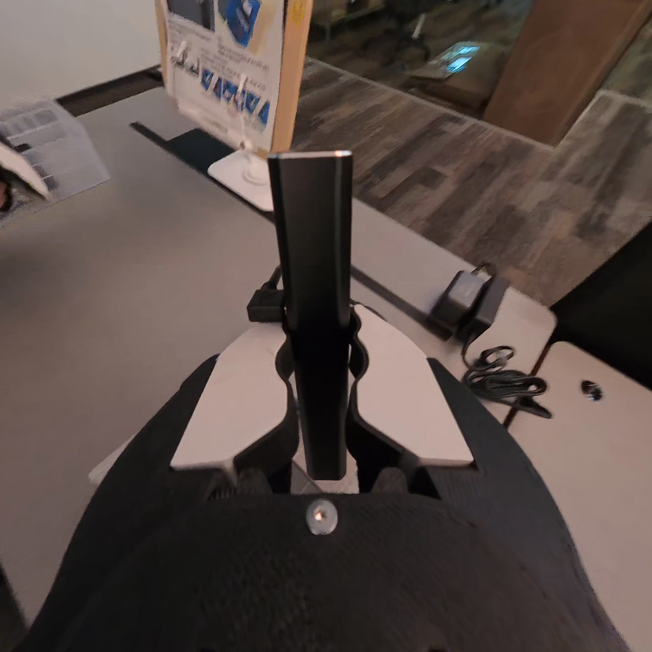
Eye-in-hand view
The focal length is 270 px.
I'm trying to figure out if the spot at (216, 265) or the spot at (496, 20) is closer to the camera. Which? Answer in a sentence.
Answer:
That's the spot at (216, 265).
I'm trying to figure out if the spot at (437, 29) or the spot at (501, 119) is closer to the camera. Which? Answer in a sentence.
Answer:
That's the spot at (501, 119).
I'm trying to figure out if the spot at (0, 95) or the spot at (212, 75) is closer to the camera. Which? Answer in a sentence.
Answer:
That's the spot at (212, 75).
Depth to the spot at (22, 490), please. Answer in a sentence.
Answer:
I'd estimate 1.1 feet.
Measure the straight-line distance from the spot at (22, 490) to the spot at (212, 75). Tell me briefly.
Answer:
Approximately 2.1 feet.
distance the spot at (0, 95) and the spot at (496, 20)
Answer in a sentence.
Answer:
My estimate is 17.2 feet.
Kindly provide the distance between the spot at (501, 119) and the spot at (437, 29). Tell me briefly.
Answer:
Around 7.6 feet, point to point.
